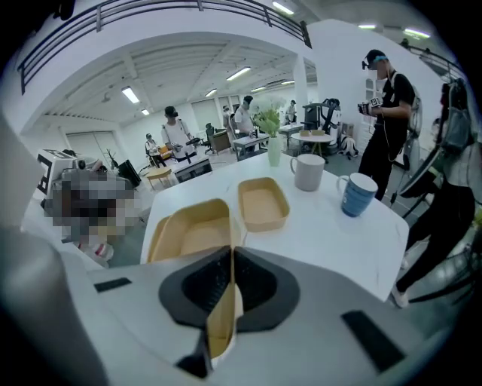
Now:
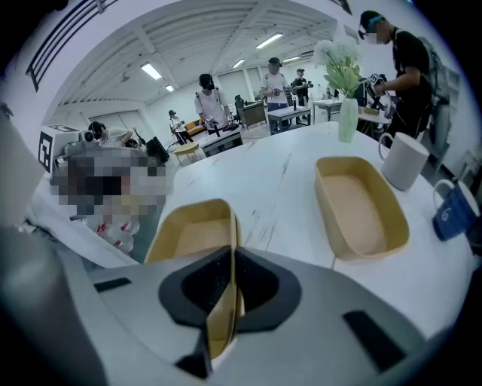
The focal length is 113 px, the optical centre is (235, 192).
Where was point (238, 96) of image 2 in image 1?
[209, 124]
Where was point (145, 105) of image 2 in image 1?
[120, 126]
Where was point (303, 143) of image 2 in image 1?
[244, 171]
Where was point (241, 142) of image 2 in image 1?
[210, 168]
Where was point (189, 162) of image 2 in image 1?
[162, 187]
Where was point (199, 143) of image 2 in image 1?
[172, 168]
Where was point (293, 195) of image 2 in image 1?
[229, 204]
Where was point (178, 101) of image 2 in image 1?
[152, 125]
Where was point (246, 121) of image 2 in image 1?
[216, 147]
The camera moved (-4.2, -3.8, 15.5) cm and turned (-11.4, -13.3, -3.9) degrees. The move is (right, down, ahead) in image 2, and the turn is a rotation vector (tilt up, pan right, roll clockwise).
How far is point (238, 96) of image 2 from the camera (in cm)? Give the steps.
Match in image 1: (209, 124)
Lens distortion: too large to triangulate
Depth by eye ~ 313.8 cm
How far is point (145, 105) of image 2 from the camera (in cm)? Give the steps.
Match in image 1: (120, 126)
Lens distortion: too large to triangulate
Depth by eye ~ 322.1 cm
